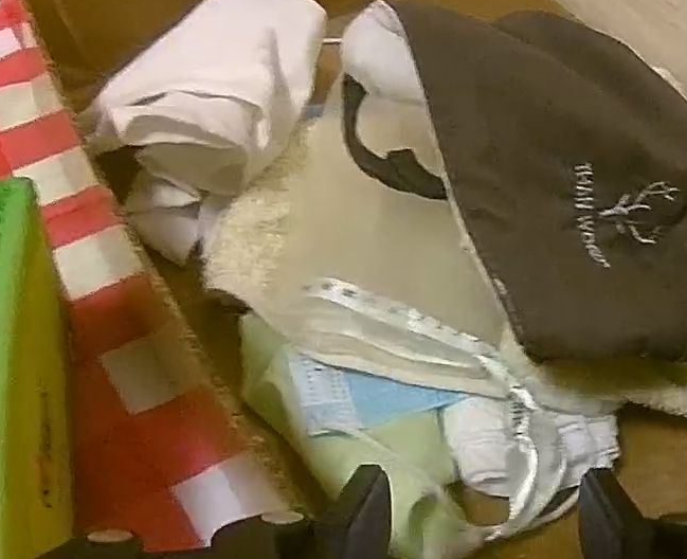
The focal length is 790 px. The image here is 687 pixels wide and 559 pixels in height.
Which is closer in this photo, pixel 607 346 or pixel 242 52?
pixel 607 346

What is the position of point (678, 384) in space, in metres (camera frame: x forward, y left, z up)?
(0.233, -0.105, -0.034)

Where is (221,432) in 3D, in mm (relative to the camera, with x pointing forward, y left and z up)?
(245, 39, -48)

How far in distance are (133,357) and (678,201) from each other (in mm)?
180

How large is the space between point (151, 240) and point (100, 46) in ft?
0.373

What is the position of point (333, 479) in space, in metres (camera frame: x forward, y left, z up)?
(0.219, 0.004, -0.056)

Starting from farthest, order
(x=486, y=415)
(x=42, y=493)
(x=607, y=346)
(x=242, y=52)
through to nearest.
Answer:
(x=242, y=52), (x=486, y=415), (x=607, y=346), (x=42, y=493)

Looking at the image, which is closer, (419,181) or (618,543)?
(618,543)

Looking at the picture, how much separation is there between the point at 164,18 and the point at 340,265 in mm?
167

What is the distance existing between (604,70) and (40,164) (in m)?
0.224

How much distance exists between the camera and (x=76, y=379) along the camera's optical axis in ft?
0.825

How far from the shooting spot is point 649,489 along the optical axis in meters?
0.241

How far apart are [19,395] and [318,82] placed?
0.220 metres

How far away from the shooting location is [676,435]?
0.254m

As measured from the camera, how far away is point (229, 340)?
0.261 meters

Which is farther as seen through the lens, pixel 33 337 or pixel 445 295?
pixel 445 295

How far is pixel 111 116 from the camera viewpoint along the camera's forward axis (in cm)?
22.6

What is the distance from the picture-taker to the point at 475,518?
0.223 metres

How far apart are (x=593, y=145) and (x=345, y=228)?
0.085 m

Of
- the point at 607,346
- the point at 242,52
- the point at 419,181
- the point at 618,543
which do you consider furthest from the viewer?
the point at 242,52

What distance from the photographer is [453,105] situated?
0.203 m

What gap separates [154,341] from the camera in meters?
0.263

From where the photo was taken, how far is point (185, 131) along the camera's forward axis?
0.778 ft
